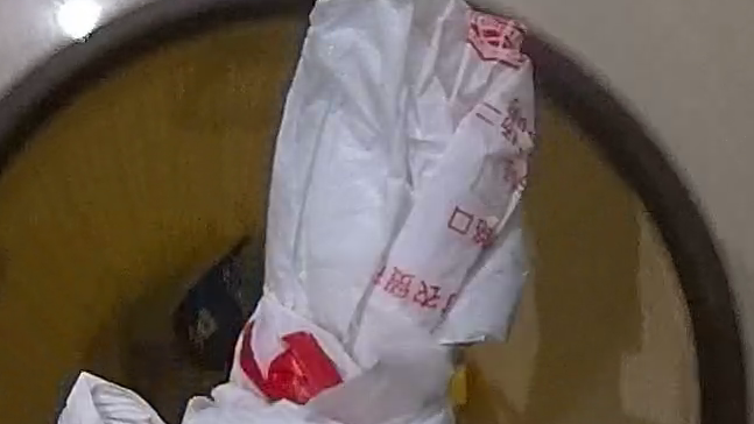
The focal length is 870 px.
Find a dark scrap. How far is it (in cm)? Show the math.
Position in the image: (216, 308)
Edges: (195, 357), (248, 237)
Size in the image = √((248 - 195)² + (357 - 237)²) = 131 px
True size ≈ 6.5 cm
Distance from the camera = focal length · true size / size in the image = 870 · 6.5 / 131 = 43.2 cm
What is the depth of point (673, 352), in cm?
26.4
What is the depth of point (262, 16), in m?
0.250
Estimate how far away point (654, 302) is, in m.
0.270
